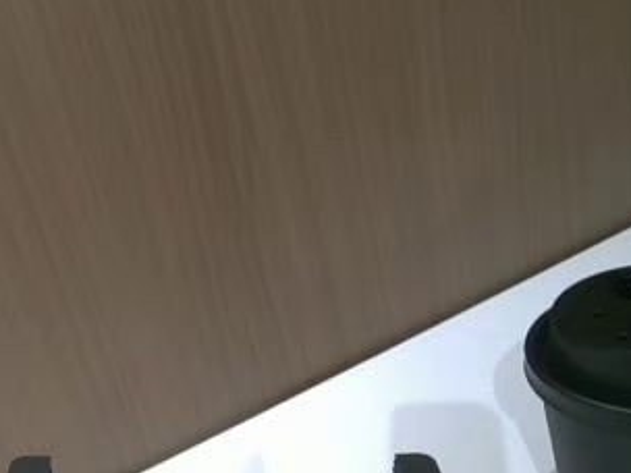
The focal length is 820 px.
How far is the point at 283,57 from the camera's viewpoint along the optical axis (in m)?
0.423

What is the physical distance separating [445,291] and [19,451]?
27.6 centimetres

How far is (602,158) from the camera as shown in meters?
0.571

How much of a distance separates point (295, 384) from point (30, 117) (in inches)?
8.59

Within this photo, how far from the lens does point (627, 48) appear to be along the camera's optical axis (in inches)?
21.88

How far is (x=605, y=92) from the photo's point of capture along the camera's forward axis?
555mm

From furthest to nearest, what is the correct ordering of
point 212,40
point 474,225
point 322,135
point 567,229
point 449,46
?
point 567,229
point 474,225
point 449,46
point 322,135
point 212,40

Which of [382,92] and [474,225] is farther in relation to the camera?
[474,225]

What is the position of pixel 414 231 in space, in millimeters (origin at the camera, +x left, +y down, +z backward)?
(-57, -2, -500)

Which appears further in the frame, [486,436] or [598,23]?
[598,23]

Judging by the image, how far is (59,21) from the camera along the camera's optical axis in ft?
1.168

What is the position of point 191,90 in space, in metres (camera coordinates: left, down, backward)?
(0.060, -0.070, -0.399)

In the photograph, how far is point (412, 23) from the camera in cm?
46.2

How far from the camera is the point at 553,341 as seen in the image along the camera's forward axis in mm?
288

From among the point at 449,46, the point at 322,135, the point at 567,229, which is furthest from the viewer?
the point at 567,229

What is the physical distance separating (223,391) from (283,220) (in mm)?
100

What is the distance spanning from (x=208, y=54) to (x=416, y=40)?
0.411ft

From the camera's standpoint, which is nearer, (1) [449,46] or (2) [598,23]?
(1) [449,46]

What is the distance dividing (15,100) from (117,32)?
0.056 m

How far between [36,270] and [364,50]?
20.6 centimetres

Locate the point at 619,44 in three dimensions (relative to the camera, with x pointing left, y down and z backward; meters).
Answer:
(-0.186, -0.117, -0.551)

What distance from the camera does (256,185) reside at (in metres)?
0.432

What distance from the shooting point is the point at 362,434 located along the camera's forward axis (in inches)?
16.85
